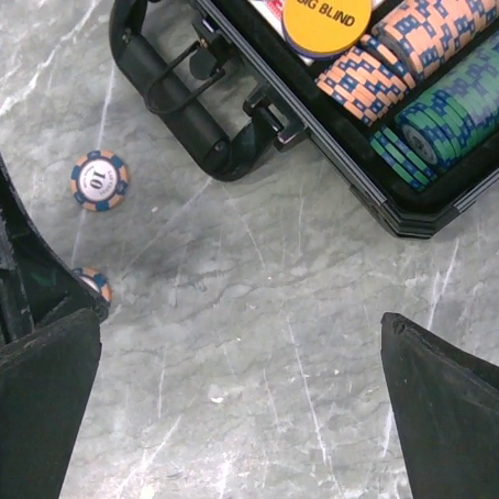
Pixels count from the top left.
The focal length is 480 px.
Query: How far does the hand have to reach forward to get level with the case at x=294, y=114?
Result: 13.5 cm
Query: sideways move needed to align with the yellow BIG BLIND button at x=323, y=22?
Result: 4.2 cm right
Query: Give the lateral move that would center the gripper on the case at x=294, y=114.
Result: 2.5 cm right
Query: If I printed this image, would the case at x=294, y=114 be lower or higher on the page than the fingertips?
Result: higher
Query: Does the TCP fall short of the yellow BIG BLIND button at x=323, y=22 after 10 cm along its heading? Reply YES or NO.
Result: YES
